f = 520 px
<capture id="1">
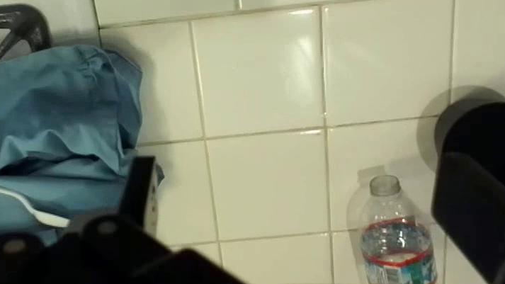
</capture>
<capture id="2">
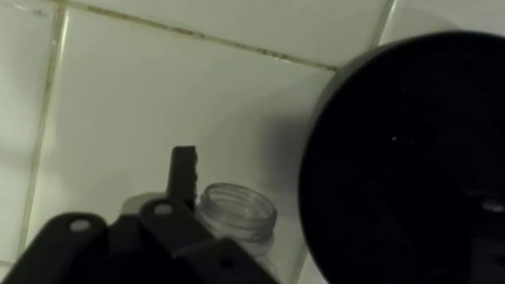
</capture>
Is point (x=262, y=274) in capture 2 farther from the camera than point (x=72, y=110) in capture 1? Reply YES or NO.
NO.
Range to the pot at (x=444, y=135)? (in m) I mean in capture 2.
0.193 meters.
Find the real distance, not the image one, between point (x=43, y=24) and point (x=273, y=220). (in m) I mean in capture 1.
0.288 meters.
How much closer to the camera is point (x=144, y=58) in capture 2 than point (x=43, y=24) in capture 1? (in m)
0.252 meters.
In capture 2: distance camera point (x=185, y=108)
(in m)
0.194 meters.
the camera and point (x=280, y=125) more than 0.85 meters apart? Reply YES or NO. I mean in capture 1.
NO.
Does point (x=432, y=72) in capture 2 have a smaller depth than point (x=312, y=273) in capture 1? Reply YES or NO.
YES.
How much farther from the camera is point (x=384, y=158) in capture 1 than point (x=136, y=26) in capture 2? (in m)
0.327 meters.
